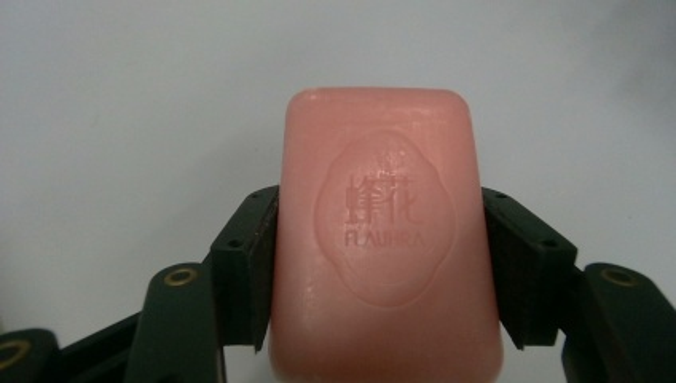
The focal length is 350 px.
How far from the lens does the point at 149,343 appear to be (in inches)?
1.96

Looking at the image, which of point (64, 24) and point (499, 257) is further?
point (64, 24)

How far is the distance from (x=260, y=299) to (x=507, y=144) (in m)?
0.143

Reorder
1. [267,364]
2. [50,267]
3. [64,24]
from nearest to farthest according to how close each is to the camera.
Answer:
[267,364], [50,267], [64,24]

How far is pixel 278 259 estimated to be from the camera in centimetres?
7.7

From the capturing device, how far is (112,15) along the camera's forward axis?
19.3 cm

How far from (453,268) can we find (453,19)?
17.3cm

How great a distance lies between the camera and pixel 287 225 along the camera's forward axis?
76mm

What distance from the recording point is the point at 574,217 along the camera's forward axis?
0.503ft

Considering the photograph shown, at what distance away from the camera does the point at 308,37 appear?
189 mm

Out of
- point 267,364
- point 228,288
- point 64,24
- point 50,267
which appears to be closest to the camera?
point 228,288

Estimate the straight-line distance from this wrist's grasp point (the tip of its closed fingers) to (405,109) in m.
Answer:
0.043

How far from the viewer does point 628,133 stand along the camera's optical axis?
0.557 ft

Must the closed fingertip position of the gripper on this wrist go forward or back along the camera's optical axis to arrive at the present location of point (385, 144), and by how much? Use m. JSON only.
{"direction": "back", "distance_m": 0.036}

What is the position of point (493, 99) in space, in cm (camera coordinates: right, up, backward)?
(7.9, 4.7, -17.6)

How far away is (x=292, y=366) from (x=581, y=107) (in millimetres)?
187

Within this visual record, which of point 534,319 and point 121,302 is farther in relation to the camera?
point 121,302

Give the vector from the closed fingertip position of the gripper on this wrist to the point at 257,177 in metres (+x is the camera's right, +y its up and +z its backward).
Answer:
(-0.046, 0.014, -0.045)

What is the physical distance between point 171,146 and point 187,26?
75 mm

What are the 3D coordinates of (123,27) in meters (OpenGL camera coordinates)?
(-0.119, 0.091, -0.190)

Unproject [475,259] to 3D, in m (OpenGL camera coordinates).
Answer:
(0.029, -0.014, -0.074)

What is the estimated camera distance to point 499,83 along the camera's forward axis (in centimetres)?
18.0

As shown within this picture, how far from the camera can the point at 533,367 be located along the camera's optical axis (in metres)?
0.128

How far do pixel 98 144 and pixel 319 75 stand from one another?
0.368 ft

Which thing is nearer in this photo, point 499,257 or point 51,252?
point 499,257

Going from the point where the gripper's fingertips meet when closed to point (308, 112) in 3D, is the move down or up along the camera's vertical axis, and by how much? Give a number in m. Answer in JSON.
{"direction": "up", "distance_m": 0.026}

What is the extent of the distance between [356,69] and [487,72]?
6.9 cm
